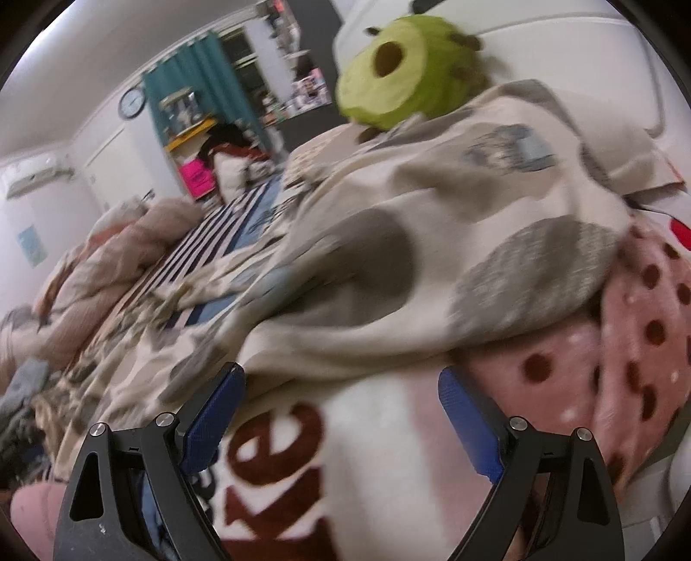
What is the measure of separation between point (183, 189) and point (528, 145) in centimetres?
333.5

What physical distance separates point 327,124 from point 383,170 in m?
1.362

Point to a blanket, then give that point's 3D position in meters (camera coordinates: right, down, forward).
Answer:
(389,242), at (0.026, -0.028, 0.139)

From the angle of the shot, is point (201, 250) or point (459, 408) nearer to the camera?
point (459, 408)

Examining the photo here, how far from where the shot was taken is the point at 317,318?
15.1 centimetres

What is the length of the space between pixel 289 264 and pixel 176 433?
10.8cm

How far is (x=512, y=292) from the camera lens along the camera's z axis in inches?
4.39

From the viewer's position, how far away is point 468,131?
0.491ft

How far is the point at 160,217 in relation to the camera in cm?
86.2

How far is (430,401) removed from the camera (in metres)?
0.122

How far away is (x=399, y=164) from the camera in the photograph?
0.489ft

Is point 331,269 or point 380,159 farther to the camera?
point 380,159

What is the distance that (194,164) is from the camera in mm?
2234

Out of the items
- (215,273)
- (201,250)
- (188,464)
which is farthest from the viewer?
(201,250)

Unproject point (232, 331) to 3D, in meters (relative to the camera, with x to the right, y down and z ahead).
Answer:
(-0.070, 0.025, 0.163)

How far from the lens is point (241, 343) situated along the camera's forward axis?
0.539 feet

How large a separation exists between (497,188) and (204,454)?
0.184m

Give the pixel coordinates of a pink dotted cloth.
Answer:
[639, 328]

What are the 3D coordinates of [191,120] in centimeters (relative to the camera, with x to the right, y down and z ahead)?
(-153.5, -180.3, 201.9)
